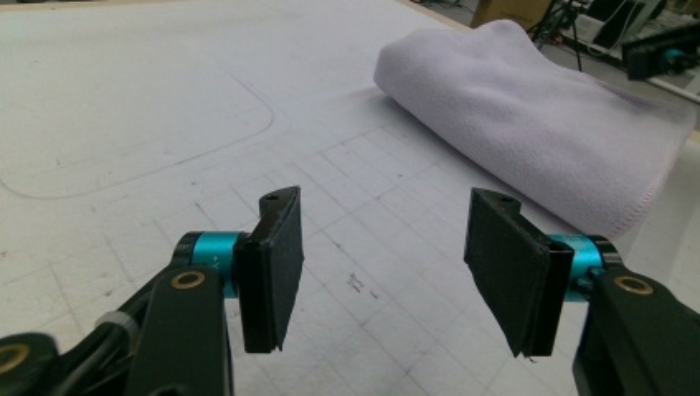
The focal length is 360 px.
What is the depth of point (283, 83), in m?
0.274
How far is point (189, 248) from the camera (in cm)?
7.8
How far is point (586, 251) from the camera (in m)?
0.075
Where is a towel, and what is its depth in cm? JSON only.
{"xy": [580, 142], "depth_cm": 20.8}
